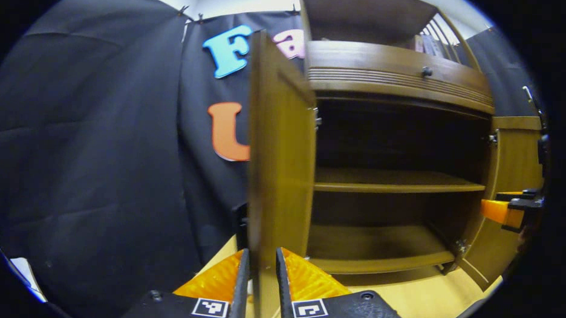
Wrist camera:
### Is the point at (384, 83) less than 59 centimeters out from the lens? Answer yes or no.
Yes

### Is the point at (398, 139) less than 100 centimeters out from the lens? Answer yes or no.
Yes

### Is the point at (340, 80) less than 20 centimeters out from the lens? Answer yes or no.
No

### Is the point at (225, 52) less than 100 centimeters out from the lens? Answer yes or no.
Yes

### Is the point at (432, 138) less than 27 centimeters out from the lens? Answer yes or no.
No

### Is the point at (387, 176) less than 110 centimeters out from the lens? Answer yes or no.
Yes

